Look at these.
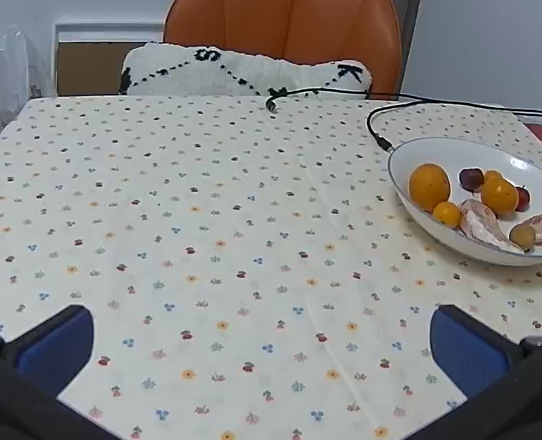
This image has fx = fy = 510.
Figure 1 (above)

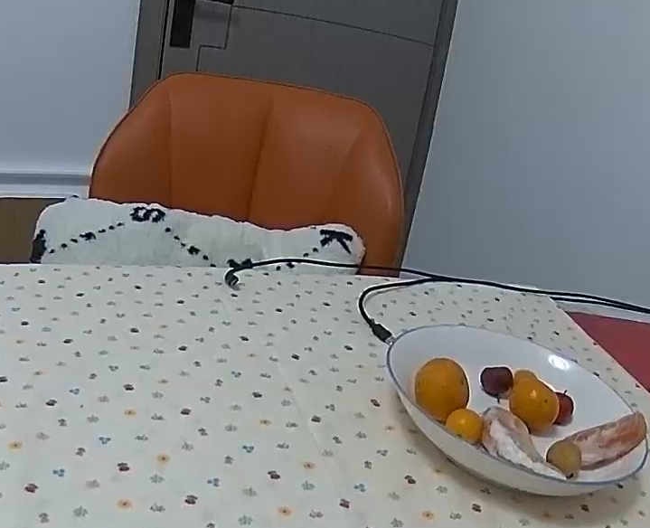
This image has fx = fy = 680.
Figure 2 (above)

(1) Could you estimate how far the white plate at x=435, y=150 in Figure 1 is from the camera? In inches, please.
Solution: approximately 20.5 in
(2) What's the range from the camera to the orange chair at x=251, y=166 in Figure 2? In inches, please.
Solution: approximately 41.7 in
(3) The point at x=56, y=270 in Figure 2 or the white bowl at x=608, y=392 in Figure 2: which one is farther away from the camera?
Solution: the point at x=56, y=270 in Figure 2
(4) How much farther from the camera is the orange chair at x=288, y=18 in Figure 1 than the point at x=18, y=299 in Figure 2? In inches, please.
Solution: 18.6 in
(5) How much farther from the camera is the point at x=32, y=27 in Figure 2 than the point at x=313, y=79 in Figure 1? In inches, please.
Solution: 24.6 in
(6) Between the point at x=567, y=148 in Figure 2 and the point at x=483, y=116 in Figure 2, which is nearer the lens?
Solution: the point at x=567, y=148 in Figure 2
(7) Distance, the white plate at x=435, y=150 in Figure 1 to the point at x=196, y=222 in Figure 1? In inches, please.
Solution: approximately 10.6 in
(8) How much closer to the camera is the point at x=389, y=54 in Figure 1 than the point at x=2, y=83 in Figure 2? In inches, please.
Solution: 26.0 in
